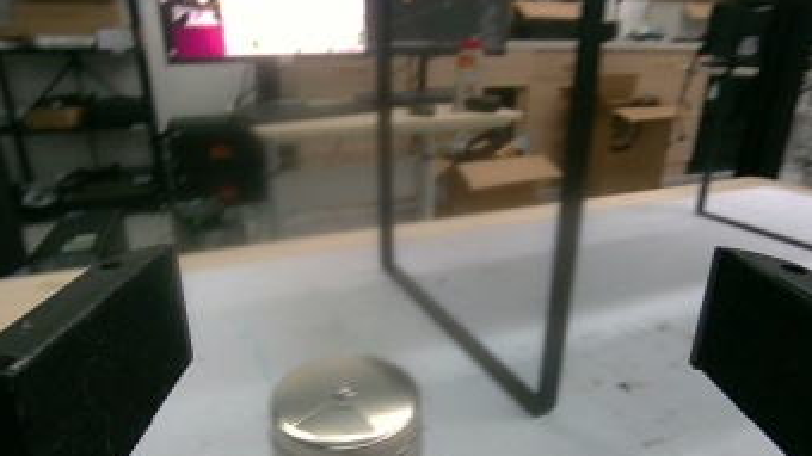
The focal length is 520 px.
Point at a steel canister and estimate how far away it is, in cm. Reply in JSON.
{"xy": [347, 428], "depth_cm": 12.9}
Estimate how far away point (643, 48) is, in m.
2.87
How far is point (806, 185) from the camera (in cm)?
239.8
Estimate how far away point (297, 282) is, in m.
0.39
